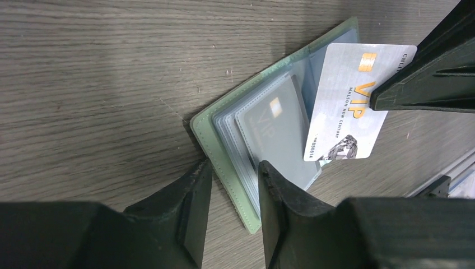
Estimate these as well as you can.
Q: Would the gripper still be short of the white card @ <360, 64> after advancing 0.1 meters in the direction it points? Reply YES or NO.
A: NO
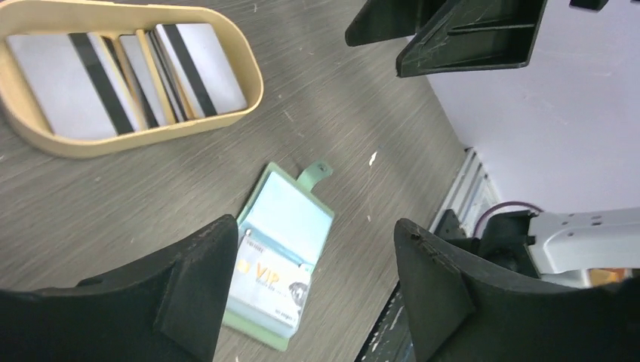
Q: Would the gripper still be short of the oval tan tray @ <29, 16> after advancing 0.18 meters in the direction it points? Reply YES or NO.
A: NO
